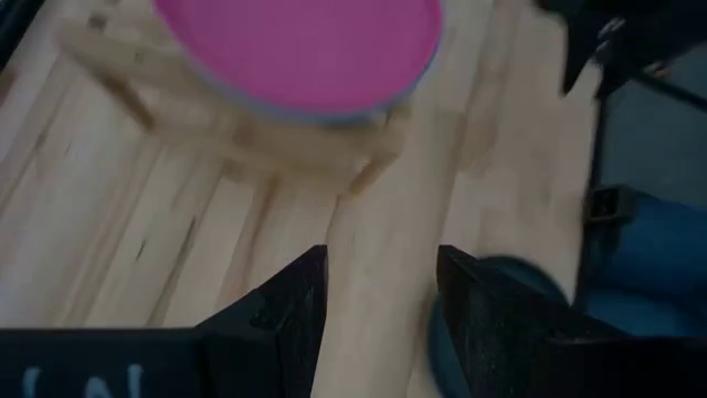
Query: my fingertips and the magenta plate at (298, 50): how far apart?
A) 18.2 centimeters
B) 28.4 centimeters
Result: A
